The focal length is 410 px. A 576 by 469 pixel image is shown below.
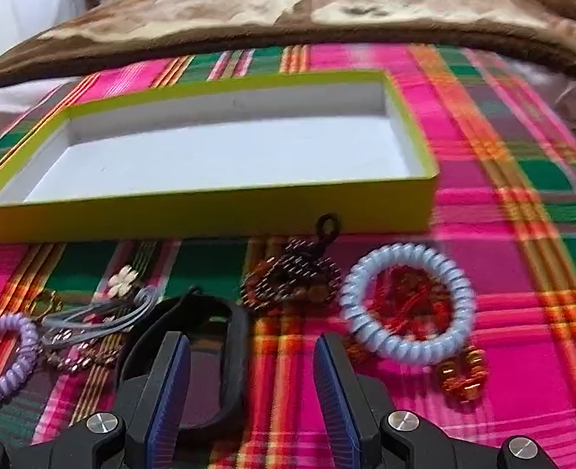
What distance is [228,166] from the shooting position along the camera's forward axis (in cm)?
26.4

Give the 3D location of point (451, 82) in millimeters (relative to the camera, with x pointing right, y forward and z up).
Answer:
(157, 348, 143)

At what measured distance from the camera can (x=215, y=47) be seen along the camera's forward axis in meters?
0.582

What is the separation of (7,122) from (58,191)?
0.486 metres

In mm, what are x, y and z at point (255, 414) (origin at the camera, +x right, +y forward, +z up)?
(-11, 141, -66)

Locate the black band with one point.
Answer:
(232, 368)

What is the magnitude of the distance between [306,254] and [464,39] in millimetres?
522

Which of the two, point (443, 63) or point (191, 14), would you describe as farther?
point (191, 14)

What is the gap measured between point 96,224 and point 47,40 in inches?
34.26

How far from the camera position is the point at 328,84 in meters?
0.304

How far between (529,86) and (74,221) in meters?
0.412

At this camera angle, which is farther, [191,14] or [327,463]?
[191,14]

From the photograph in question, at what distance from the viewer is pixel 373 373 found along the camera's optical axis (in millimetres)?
150

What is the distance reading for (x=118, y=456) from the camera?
0.221ft

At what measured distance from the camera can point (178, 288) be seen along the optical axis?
0.630 ft

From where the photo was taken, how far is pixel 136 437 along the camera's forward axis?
0.069m

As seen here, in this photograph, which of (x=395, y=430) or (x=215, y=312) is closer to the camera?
(x=395, y=430)

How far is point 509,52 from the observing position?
512mm
